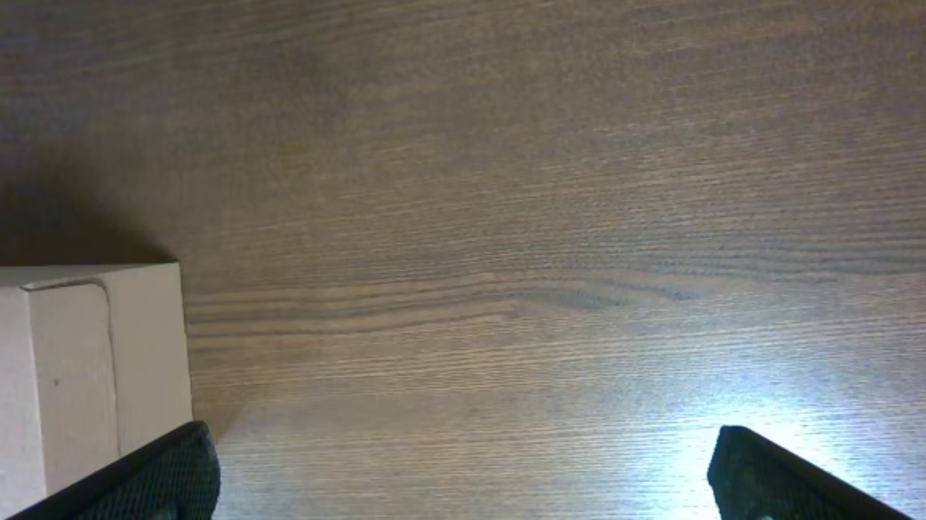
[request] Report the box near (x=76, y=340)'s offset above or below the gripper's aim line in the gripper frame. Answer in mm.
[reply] Go 63 mm down.
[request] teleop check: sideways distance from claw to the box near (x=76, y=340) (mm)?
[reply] About 185 mm left, I think.
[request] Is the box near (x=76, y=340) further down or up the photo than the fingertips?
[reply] In the photo, the box near (x=76, y=340) appears further up.
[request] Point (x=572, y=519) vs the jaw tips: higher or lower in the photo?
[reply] Point (x=572, y=519) is lower in the photo.
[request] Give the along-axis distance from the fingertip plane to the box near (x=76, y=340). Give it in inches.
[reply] Around 5.1 in to go.
